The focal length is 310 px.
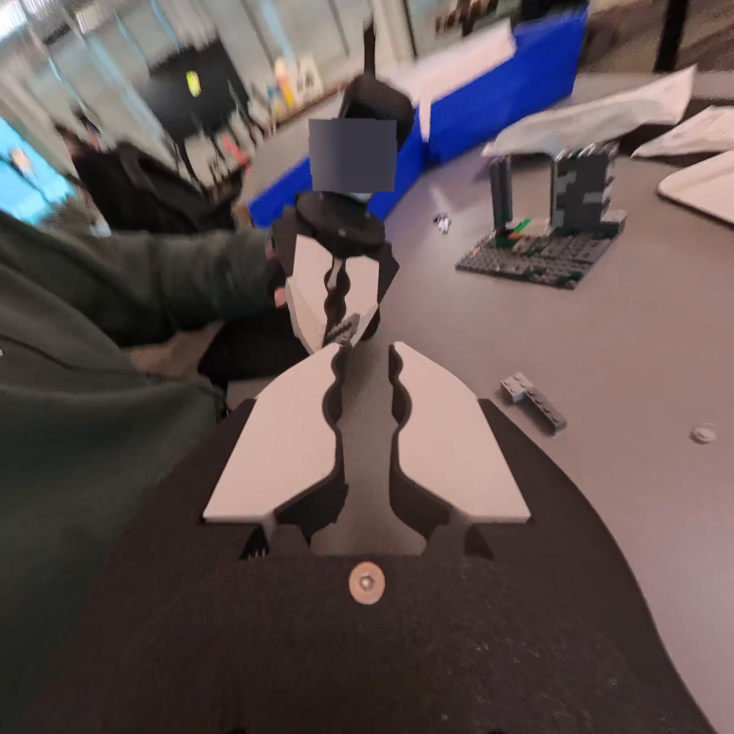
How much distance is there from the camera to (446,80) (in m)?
0.634

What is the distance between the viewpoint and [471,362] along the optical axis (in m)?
0.265

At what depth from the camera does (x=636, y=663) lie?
4.5cm

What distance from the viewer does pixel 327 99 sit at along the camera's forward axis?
2.289m

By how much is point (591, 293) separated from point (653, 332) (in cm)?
5.9

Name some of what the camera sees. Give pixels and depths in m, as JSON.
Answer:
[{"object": "seated person", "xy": [131, 186], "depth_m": 1.065}]

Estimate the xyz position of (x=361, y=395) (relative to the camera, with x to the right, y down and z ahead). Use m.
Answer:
(-0.006, 0.027, 0.290)

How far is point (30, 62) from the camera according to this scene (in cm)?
373.0

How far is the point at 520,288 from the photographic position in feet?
0.984

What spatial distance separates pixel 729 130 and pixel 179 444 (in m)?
0.612

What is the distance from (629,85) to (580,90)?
0.083 metres

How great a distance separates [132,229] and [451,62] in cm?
111.5

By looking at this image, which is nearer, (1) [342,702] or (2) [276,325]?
(1) [342,702]

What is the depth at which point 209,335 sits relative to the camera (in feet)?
1.589

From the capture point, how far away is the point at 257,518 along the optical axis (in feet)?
0.205

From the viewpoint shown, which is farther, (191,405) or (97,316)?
(97,316)

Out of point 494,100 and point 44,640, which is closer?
point 44,640

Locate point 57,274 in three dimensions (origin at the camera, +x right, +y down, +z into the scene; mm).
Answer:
(-297, -89, 296)
